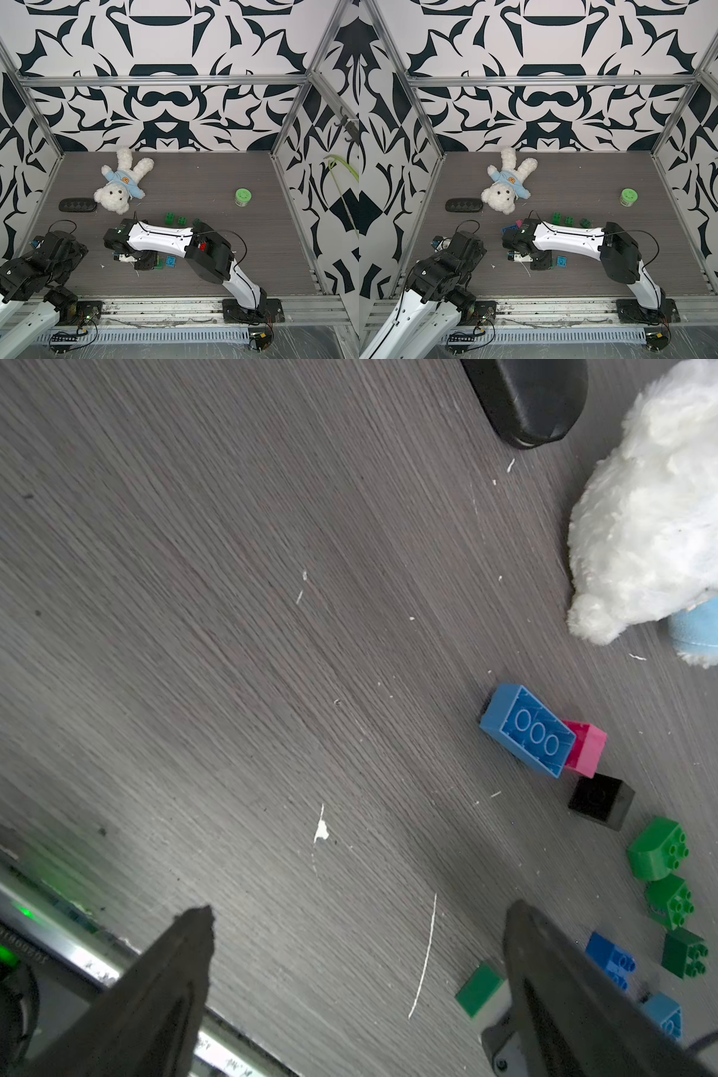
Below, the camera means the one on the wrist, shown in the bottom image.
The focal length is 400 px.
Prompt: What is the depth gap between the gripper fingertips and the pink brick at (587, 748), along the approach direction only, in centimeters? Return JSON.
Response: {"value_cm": 16.6}

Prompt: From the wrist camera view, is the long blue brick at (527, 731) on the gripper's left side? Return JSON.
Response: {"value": false}

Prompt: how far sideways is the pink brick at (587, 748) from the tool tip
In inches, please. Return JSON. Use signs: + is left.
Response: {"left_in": -6.2}

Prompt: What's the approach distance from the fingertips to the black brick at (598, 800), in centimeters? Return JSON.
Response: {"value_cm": 17.5}

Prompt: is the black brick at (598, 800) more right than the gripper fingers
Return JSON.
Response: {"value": true}

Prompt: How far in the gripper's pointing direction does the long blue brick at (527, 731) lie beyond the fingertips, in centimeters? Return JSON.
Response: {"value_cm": 16.1}

